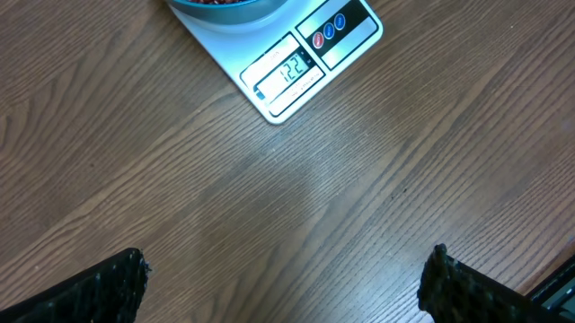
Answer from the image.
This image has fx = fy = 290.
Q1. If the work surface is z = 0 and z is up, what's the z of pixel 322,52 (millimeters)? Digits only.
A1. 18

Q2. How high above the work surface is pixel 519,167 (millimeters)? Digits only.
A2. 0

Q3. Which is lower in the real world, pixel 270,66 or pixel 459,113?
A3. pixel 459,113

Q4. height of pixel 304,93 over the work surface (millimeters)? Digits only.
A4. 16

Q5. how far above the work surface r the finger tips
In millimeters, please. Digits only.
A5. 208

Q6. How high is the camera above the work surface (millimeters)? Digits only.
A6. 304

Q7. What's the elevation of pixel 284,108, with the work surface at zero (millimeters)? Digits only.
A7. 16

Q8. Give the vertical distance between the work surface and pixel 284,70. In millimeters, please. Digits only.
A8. 19

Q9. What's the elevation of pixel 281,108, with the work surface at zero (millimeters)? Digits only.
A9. 16

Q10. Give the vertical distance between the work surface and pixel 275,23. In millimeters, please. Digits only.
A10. 25

